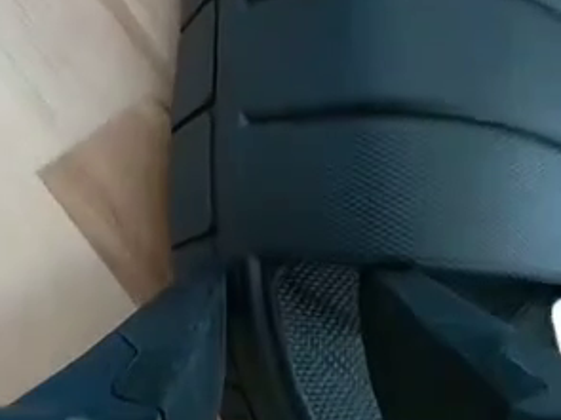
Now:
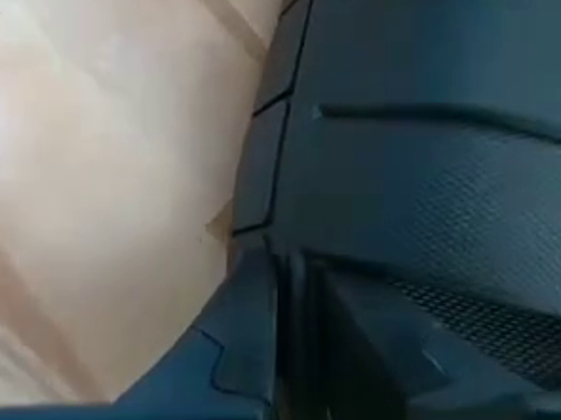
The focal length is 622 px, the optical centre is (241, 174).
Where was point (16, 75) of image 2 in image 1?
out of view
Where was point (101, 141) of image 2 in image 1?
out of view
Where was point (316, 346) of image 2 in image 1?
on the gripper
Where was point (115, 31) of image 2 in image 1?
out of view
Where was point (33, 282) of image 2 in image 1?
out of view
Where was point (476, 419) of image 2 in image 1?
on the gripper
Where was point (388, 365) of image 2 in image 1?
on the gripper
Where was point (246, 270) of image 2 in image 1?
on the gripper
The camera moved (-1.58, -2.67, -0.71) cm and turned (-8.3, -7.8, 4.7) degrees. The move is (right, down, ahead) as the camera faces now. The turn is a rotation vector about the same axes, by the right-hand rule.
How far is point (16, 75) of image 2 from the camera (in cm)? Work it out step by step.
Same point in image 1: out of view, so can't triangulate
Estimated depth ≈ 12.8 cm
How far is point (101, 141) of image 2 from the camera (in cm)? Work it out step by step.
Same point in image 1: out of view, so can't triangulate
Estimated depth ≈ 13.3 cm
